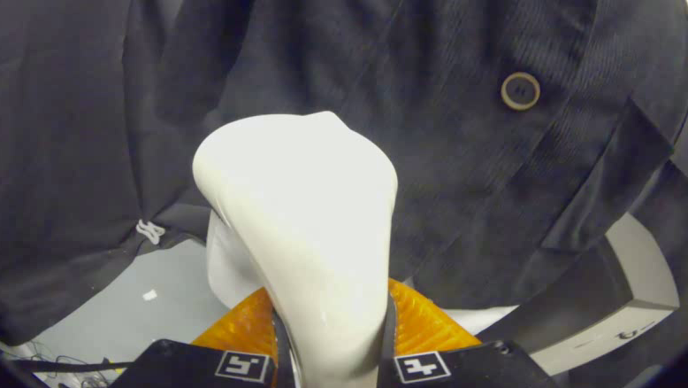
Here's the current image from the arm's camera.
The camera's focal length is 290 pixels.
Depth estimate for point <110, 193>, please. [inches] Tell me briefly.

The range from the camera to point <110, 193> is 26.3 in.

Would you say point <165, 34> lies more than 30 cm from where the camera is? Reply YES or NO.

YES

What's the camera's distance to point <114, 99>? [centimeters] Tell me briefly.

The camera sees point <114, 99> at a depth of 52.4 cm.

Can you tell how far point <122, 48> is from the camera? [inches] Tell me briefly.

In this image, the depth of point <122, 48> is roughly 18.2 in.

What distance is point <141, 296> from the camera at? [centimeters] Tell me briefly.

Measured from the camera, point <141, 296> is 79.5 cm away.

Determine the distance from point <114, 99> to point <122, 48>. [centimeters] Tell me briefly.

Point <122, 48> lies at a distance from point <114, 99> of about 16.1 cm.

